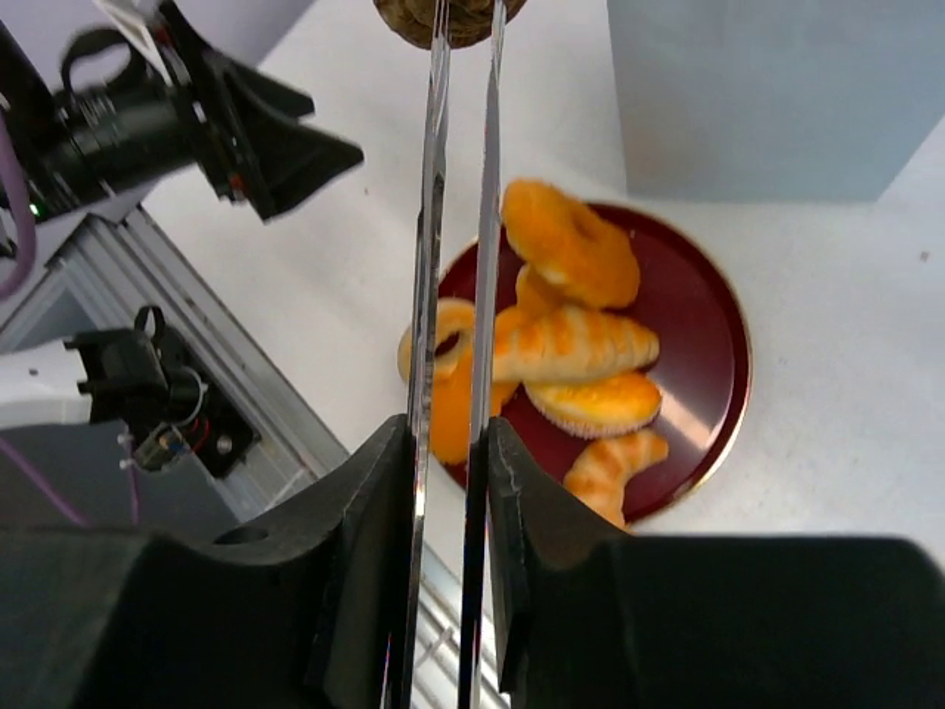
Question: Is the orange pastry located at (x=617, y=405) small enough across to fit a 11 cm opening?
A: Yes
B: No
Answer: A

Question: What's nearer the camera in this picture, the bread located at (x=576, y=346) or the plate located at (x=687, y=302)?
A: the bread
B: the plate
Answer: A

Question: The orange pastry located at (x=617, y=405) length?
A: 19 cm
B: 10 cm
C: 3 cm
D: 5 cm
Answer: B

